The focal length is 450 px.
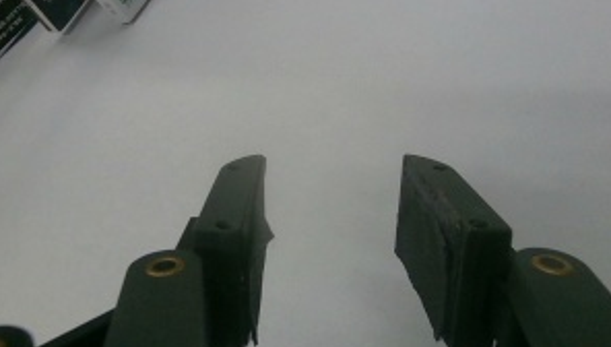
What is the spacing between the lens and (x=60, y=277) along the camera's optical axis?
0.21 metres

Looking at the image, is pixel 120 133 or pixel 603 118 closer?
pixel 603 118

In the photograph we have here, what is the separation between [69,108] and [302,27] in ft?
0.58

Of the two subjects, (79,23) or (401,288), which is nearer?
(401,288)

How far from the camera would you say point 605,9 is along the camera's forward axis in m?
0.17

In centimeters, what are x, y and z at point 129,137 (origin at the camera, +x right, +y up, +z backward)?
(-10.1, 2.1, -25.3)

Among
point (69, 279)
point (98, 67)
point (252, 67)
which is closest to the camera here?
point (69, 279)

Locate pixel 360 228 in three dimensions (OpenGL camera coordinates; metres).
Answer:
(0.019, -0.019, -0.161)

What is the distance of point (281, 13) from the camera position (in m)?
0.26

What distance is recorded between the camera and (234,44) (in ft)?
0.85

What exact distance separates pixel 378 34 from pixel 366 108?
0.04 m

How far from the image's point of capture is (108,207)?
0.23 meters

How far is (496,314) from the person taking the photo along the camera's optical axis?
0.07 meters

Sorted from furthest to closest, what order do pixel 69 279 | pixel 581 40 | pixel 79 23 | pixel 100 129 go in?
pixel 79 23 → pixel 100 129 → pixel 69 279 → pixel 581 40

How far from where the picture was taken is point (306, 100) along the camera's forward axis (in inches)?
8.16

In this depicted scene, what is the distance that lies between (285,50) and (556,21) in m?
0.12

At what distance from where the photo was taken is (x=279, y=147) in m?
0.20

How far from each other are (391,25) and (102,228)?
0.17 meters

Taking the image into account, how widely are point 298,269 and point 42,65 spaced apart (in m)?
0.32

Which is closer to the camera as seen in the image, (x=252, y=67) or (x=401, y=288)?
(x=401, y=288)

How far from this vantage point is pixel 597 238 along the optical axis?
12.8 cm

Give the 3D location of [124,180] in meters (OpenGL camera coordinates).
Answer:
(-0.095, -0.004, -0.233)

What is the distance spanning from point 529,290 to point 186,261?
5.1cm
